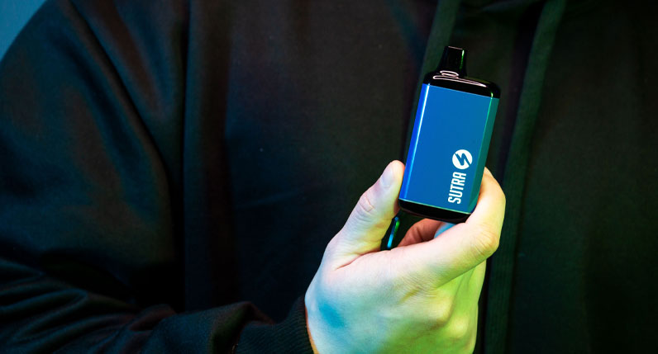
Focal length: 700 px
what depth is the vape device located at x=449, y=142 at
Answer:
Roughly 35 centimeters from the viewpoint.
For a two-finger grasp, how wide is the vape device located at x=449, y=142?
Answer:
It's about 4 centimeters across.
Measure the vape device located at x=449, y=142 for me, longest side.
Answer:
Somewhere around 9 centimeters.
